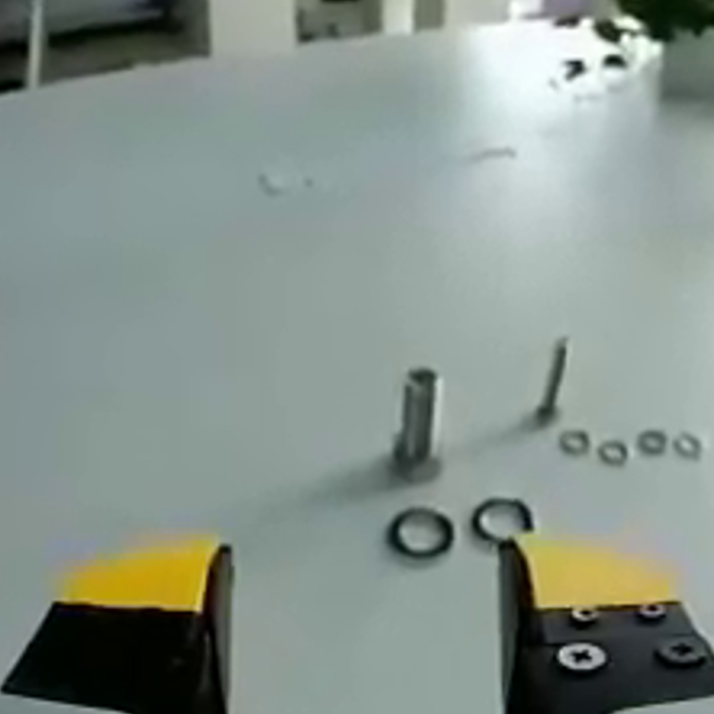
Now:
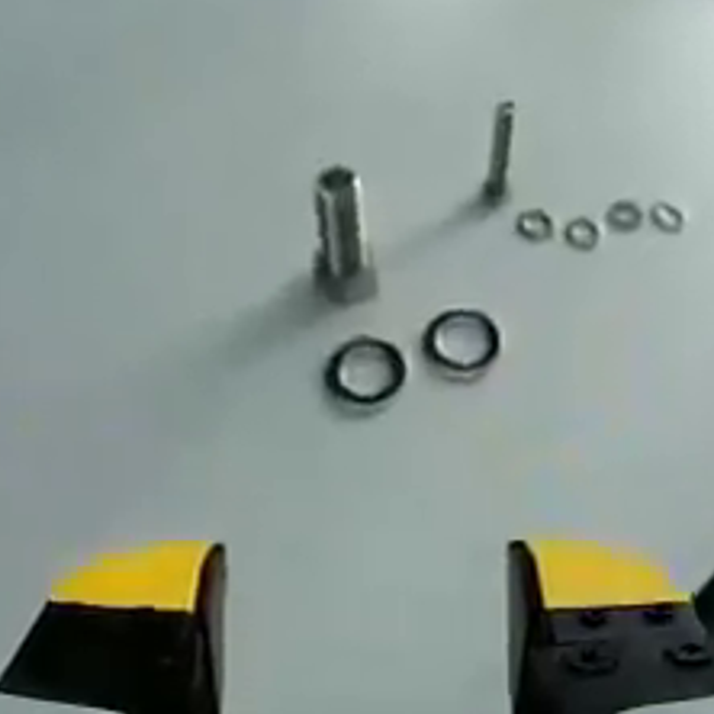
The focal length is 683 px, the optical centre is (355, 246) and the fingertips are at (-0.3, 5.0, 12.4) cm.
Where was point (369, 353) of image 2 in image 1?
[426, 520]
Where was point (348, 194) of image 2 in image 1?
[430, 390]
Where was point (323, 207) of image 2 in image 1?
[409, 396]
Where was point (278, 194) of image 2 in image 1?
[367, 389]
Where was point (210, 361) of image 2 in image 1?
[287, 507]
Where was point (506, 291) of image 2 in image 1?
[544, 490]
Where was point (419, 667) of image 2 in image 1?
out of view
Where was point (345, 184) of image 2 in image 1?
[429, 382]
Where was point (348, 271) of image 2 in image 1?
[420, 454]
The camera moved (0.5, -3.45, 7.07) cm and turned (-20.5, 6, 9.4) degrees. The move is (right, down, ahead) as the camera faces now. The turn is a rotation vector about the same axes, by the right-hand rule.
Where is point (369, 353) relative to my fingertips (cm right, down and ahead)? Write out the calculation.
Match in image 1: (426, 520)
Lens distortion: too large to triangulate
Estimated depth ≈ 29.8 cm
Right of the camera = (x − centre x) × depth / focal length = (369 − 355) × 29.8 / 683 = 0.6 cm
Down from the camera = (y − centre y) × depth / focal length = (353 − 246) × 29.8 / 683 = 4.7 cm
Offset = (right, down, depth) − fingertips = (0.6, 4.7, 29.8) − (-0.3, 5.0, 12.4) = (0.9, -0.3, 17.4) cm
Would closing now pinch that exact spot? no
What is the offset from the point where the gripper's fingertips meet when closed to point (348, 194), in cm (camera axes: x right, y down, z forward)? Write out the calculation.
Match in image 1: (430, 390)
Lens distortion: small
Without the rotation = (430, 390) rotated by (20.5, -6, -9.4) degrees = (360, 135)
Disparity in y = 135 − 194 = -59 px
Pixels from centre = 135 − 246 = -111 px
Depth = (focal length × move down − pixels from centre × move ahead) / disparity = (683 × (-3.45) − (-111) × 7.07) / (-59) = (-2356.35 − (-784.77)) / (-59) = -1571.58 / (-59) = 26.6 cm
Right of the camera = (x − centre x) × depth / focal length = (348 − 355) × 26.6 / 683 = -0.3 cm
Down from the camera = (y − centre y) × depth / focal length = (194 − 246) × 26.6 / 683 = -2.0 cm
Offset = (right, down, depth) − fingertips = (-0.3, -2.0, 26.6) − (-0.3, 5.0, 12.4) = (0.0, -7.0, 14.2) cm
Would closing now pinch that exact spot? no
